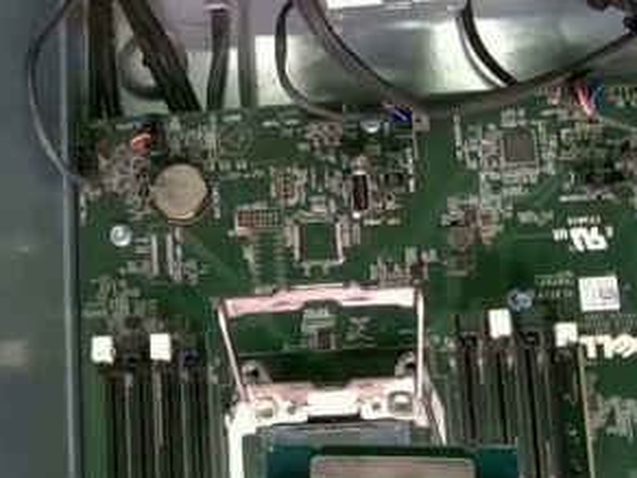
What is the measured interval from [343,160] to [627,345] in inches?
4.64

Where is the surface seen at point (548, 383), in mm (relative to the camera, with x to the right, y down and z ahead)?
(79, 49, 310)

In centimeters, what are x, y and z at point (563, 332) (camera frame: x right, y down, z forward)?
(8.5, 3.2, 31.0)

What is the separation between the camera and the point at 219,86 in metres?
0.309

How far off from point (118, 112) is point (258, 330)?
93mm

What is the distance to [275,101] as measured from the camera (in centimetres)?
31.0

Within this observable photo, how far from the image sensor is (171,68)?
30.6cm

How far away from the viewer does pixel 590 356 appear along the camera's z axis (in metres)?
0.310

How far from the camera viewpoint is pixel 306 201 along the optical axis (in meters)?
0.310

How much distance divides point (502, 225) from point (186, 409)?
129mm

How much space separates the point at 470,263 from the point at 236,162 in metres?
0.090

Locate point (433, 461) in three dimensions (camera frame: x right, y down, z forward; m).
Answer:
(0.020, 0.039, 0.159)

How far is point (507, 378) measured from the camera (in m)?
0.309

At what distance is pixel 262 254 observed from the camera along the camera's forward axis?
309 mm

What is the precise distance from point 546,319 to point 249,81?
0.441ft

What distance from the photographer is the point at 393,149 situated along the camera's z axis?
1.016 ft

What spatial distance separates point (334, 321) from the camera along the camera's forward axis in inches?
12.04

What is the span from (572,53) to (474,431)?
138 millimetres
